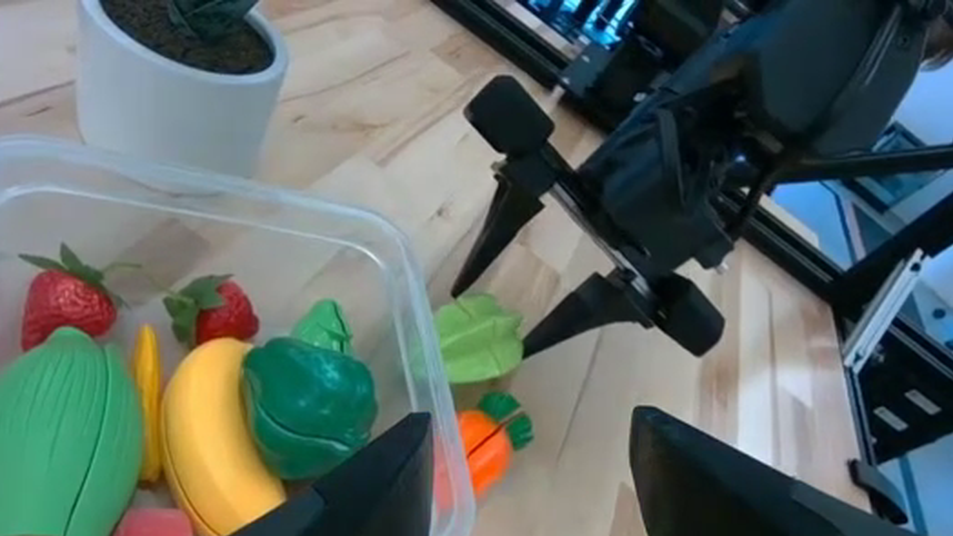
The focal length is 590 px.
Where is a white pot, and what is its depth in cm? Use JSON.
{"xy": [168, 111], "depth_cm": 27.9}
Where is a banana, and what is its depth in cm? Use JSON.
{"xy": [224, 487], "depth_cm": 20.7}
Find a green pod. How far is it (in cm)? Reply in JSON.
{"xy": [46, 464], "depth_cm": 17.2}
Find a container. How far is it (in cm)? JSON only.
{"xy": [39, 191], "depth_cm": 21.3}
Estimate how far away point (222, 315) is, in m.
0.25
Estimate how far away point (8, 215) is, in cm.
20.8
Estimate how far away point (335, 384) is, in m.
0.22
